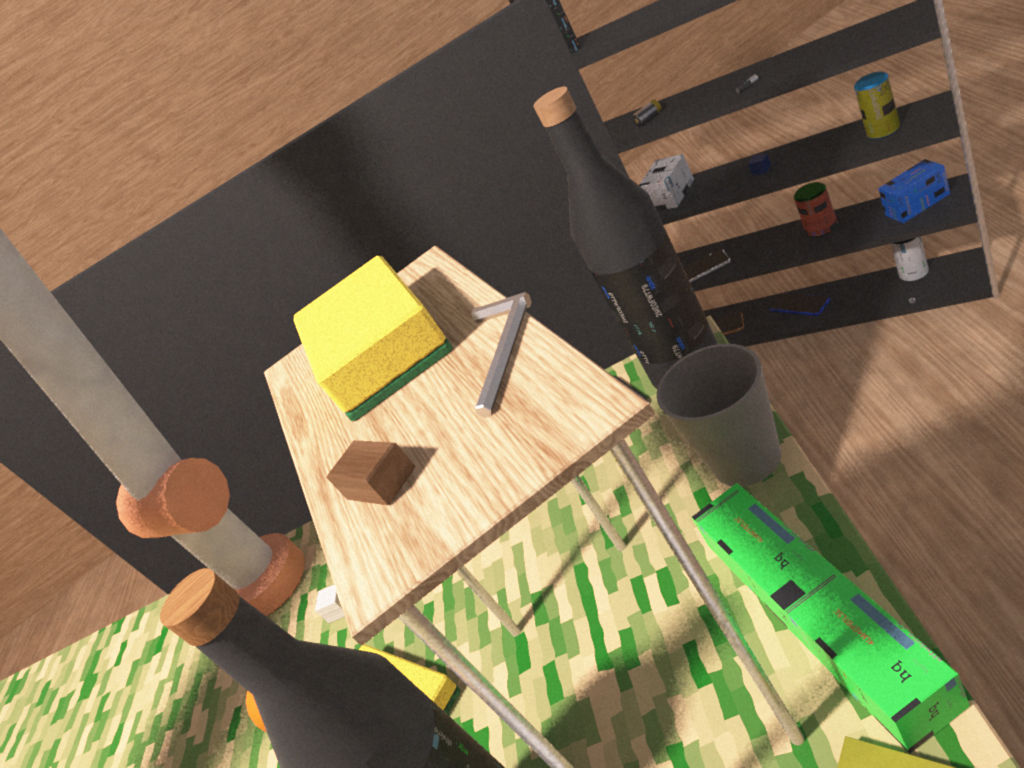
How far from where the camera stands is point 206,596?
1.141 ft

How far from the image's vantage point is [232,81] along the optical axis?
8.449 ft

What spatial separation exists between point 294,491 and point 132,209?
5.706 ft

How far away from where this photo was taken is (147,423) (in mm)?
747

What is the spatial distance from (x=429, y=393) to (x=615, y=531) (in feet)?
1.021

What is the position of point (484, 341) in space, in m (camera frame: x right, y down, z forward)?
(-0.014, -0.021, 0.392)

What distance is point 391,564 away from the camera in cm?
30.2

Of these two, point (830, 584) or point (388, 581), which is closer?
point (388, 581)

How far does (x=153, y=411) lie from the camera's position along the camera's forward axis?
1196mm

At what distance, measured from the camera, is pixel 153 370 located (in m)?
1.157

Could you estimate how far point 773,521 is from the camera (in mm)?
552

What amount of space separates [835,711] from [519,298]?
32.1cm

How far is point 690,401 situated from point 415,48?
247.6 cm

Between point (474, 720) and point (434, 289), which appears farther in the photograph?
point (474, 720)

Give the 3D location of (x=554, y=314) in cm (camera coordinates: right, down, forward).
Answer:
(6.4, -10.5, 118.4)

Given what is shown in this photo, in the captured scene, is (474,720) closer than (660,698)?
No

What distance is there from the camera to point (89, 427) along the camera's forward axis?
2.340 feet

